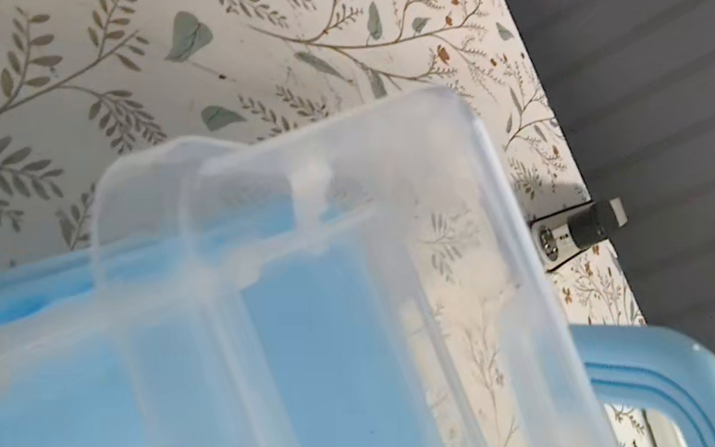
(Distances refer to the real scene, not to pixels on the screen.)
The distance separating the spot at pixel (2, 64) and the spot at pixel (459, 80) is roughly 31.1 centimeters.
Seen from the camera, the spot at pixel (2, 64) lies at a depth of 25.7 centimeters.
In camera coordinates, the spot at pixel (148, 397) has a depth of 10.6 centimeters.
The camera is separated from the spot at pixel (658, 204) by 62.3 centimeters.
The nearer to the camera, of the spot at pixel (697, 43) and the spot at pixel (80, 183), is the spot at pixel (80, 183).
Going straight from the spot at pixel (586, 65) to the spot at pixel (697, 43) covers 12.1 centimeters.
The spot at pixel (459, 80) has a depth from the camera of 48.6 centimeters.
The distance of the spot at pixel (658, 204) from the spot at pixel (148, 397) is about 62.8 centimeters.
